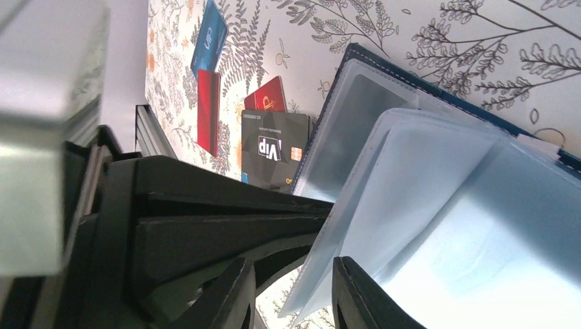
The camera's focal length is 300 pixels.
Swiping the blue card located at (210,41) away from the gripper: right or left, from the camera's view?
Left
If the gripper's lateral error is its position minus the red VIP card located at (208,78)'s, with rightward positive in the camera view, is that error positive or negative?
Positive
